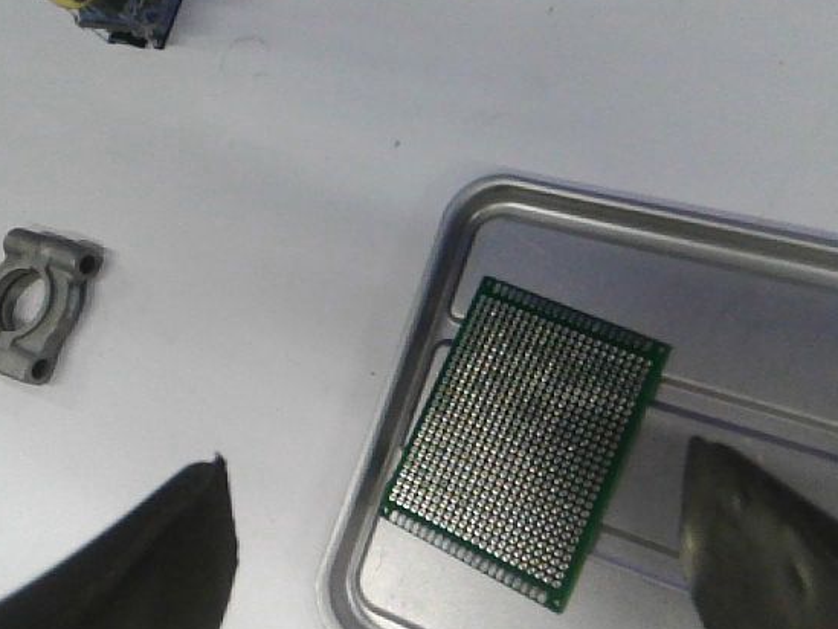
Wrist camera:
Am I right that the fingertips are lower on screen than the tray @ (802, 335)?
Yes.
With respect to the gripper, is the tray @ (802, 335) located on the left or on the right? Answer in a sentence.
With respect to the fingers, the tray @ (802, 335) is located on the right.
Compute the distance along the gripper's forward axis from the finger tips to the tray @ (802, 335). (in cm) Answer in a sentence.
Projected onto the approach axis, the distance from the fingertips to the tray @ (802, 335) comes to 9.5 centimetres.
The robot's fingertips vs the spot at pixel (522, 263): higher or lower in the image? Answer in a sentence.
In the image, the robot's fingertips appear lower than the spot at pixel (522, 263).
